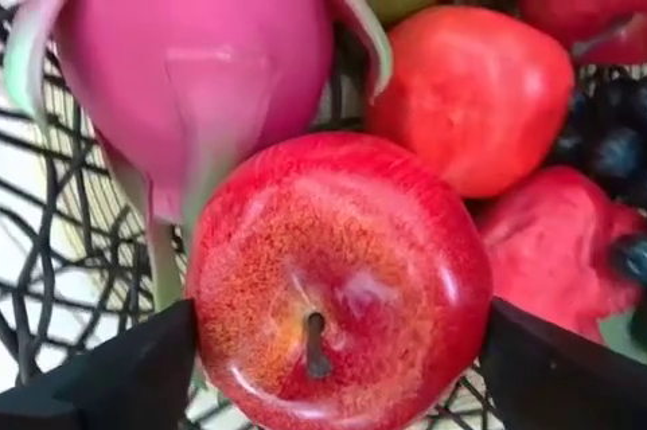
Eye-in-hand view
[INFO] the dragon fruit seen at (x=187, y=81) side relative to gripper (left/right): left
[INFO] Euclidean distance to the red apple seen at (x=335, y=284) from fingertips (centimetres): 1.9
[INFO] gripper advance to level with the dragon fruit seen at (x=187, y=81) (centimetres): 2.3
